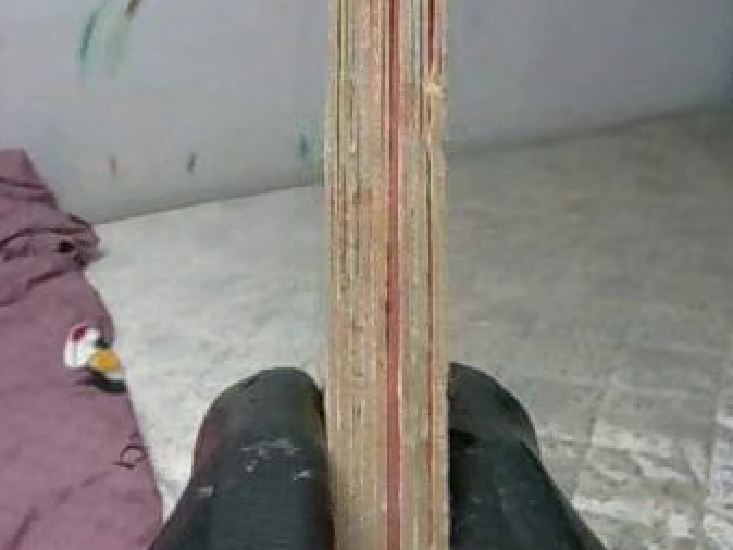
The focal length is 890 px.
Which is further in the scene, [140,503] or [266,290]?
[266,290]

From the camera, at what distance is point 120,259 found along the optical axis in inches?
45.12

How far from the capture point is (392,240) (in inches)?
2.88

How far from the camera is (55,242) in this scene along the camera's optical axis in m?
1.076

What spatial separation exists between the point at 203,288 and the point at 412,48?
0.996m

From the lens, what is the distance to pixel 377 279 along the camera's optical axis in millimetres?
72

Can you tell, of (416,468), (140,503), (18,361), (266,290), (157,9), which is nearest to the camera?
(416,468)

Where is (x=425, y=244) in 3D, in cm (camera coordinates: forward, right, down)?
(7.3, 0.5, -0.2)

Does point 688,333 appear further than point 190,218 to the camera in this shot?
No

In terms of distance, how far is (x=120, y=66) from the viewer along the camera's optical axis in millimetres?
1247

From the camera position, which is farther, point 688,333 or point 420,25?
point 688,333

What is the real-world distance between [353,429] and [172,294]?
997 mm

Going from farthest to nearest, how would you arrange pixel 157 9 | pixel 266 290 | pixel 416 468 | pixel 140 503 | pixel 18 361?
pixel 157 9
pixel 266 290
pixel 18 361
pixel 140 503
pixel 416 468

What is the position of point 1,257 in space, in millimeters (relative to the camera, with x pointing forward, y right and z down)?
(1035, -438, -21)

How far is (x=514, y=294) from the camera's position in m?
1.001

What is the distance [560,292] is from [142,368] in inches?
18.26

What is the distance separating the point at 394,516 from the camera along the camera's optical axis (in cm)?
6.5

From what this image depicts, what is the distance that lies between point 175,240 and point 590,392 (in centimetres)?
62.8

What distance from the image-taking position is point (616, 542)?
2.058ft

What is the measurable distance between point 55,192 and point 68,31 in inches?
8.75

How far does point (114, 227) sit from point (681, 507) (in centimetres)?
88.0

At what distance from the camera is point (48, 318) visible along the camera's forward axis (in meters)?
0.931

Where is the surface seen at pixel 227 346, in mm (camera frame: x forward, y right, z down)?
(919, -147, 76)
